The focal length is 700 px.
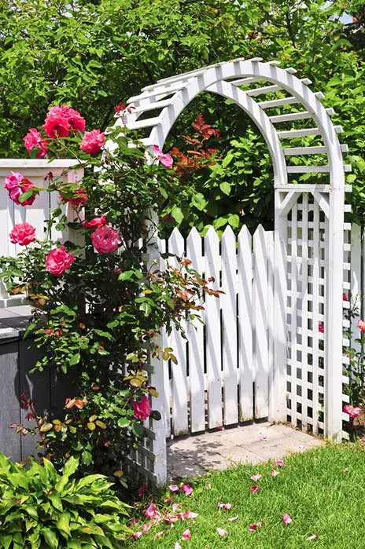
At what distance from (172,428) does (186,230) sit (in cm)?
158

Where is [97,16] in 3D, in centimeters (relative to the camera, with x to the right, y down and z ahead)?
(-69, -211, 576)

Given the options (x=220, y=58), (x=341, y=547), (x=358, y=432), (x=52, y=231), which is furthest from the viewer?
(x=220, y=58)

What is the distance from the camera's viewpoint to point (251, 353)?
493cm

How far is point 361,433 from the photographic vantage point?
480 cm

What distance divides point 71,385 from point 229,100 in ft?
8.39

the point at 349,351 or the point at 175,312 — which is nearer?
the point at 175,312

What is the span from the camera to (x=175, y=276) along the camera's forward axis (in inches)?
141

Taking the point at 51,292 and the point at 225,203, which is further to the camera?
the point at 225,203

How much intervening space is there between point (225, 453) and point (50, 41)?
3.67 m

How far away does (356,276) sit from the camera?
518 centimetres

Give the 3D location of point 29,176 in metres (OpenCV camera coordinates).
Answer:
(-0.79, -0.51, 3.63)

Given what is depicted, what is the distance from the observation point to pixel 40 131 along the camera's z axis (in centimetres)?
354

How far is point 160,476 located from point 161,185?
5.09 ft

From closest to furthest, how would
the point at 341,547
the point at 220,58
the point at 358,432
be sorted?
the point at 341,547 → the point at 358,432 → the point at 220,58

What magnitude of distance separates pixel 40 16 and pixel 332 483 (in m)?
4.78

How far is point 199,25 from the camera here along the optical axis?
550 centimetres

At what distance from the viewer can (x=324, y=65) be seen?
554cm

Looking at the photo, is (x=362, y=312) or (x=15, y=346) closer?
(x=15, y=346)

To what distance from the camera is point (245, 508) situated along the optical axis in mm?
3605

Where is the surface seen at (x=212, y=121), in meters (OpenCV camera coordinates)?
(0.24, -1.20, 5.49)

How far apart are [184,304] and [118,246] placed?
452 millimetres

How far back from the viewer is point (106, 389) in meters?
3.55
